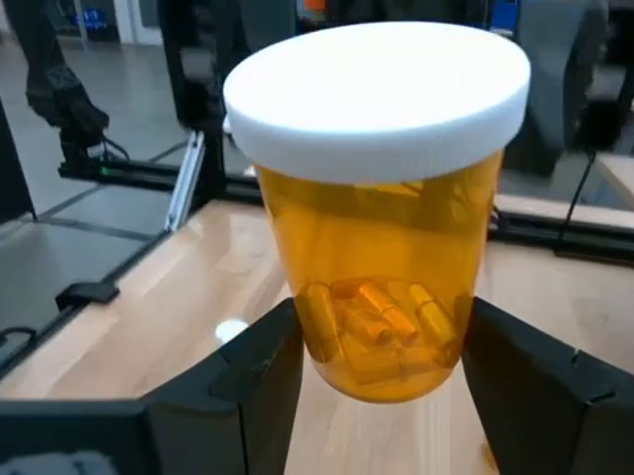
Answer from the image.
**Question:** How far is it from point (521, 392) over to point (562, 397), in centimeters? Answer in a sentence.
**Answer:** The real-world distance between point (521, 392) and point (562, 397) is approximately 1.2 centimeters.

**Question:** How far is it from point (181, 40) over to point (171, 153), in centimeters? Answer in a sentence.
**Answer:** The real-world distance between point (181, 40) and point (171, 153) is approximately 325.8 centimeters.

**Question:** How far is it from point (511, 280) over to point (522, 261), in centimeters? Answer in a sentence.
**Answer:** The real-world distance between point (511, 280) and point (522, 261) is approximately 5.4 centimeters.

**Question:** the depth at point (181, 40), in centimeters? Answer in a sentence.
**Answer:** Relative to the camera, point (181, 40) sits at a depth of 16.5 centimeters.

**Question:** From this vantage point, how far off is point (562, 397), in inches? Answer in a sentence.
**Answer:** From the lens, point (562, 397) is about 2.4 inches away.

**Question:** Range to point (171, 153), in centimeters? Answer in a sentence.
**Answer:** Measured from the camera, point (171, 153) is 321.0 centimeters away.

